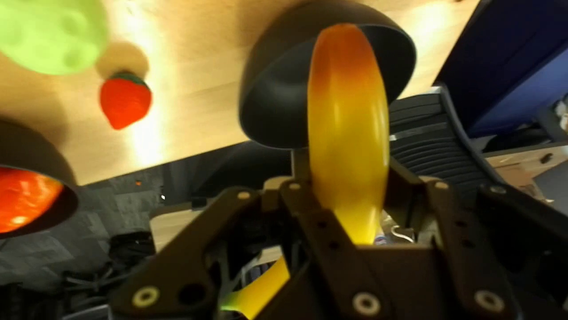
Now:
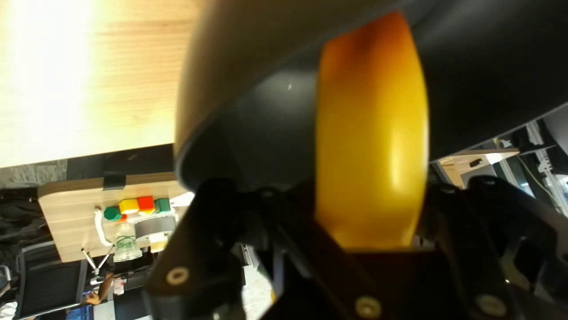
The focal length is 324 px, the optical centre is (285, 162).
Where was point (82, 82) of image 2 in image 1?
[180, 119]
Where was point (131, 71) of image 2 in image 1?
[197, 111]
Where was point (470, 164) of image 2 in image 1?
[541, 161]
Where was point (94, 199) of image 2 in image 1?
[186, 220]
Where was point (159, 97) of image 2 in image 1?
[210, 121]
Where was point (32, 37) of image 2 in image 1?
[164, 104]
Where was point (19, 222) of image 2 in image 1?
[130, 262]
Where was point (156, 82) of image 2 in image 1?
[208, 114]
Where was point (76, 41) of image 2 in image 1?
[177, 102]
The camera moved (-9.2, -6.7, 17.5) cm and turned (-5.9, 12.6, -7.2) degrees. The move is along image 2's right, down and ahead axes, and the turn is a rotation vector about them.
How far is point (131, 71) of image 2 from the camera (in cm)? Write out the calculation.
In image 1: (197, 111)
Lens distortion: small
Corrected for the turn = (197, 111) rotated by (5.9, -12.6, 7.2) degrees = (121, 53)
Parallax in y = 53 - 71 = -18 px
Pixels from centre = 53 - 162 = -109 px
Depth = (focal length * move down - pixels from centre * move ahead) / parallax = (324 * (-6.7) - (-109) * 17.5) / (-18) = (-2170.8 - (-1907.5)) / (-18) = -263.3 / (-18) = 14.6 cm
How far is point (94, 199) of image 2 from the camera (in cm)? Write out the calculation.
In image 1: (186, 220)
Lens distortion: small
Corrected for the turn = (186, 220) rotated by (5.9, -12.6, 7.2) degrees = (98, 171)
Parallax in y = 171 - 199 = -28 px
Pixels from centre = 171 - 162 = 9 px
Depth = (focal length * move down - pixels from centre * move ahead) / parallax = (324 * (-6.7) - 9 * 17.5) / (-28) = (-2170.8 - 157.5) / (-28) = -2328.3 / (-28) = 83.2 cm
